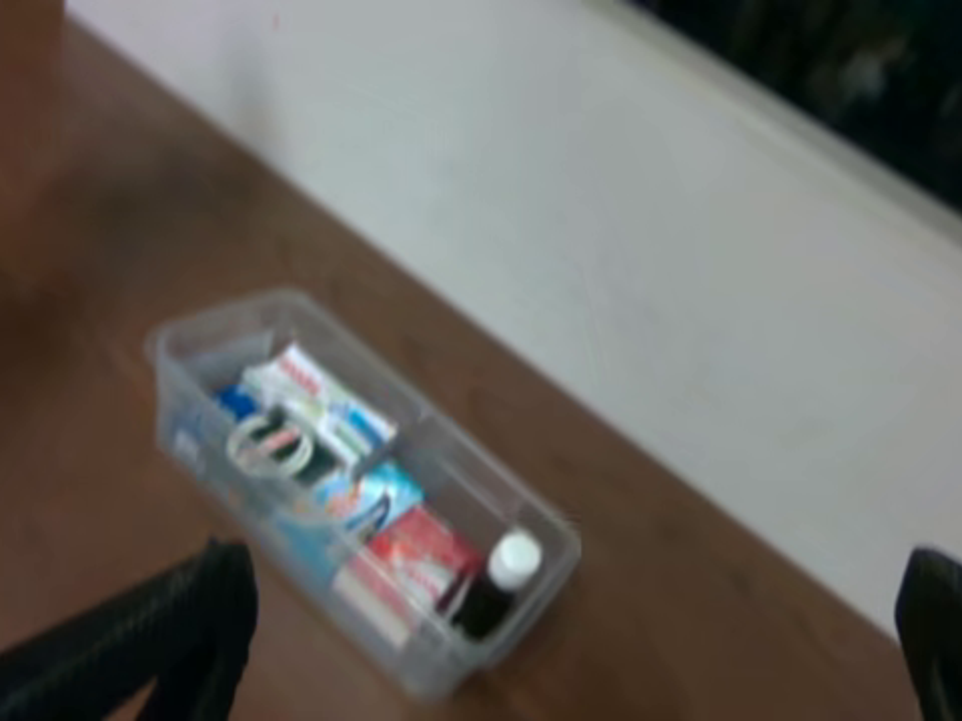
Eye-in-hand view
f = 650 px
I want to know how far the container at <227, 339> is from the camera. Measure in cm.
49.4 cm.
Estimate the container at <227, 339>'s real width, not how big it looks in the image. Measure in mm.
155 mm.
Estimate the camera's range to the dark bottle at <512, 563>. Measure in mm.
415 mm.
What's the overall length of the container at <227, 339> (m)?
0.320 m.
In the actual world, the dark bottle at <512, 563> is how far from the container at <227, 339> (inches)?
11.0 in.
